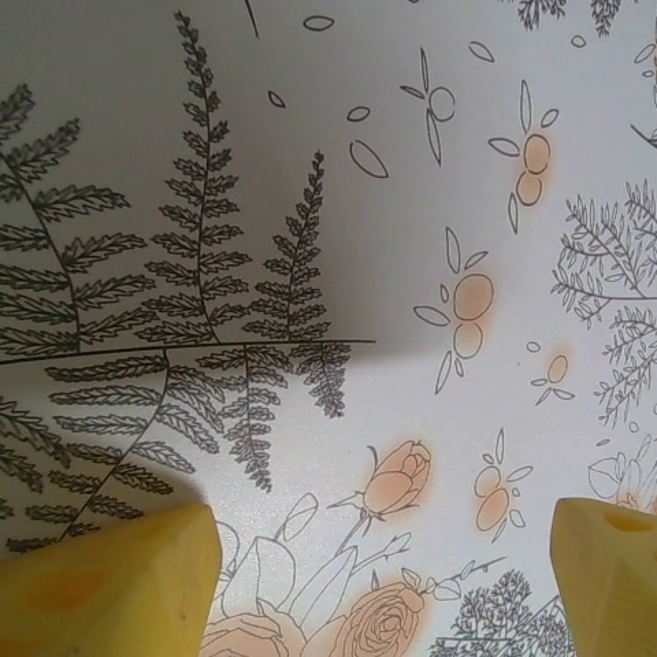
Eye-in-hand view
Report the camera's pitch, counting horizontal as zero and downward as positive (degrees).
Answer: approx. 56°
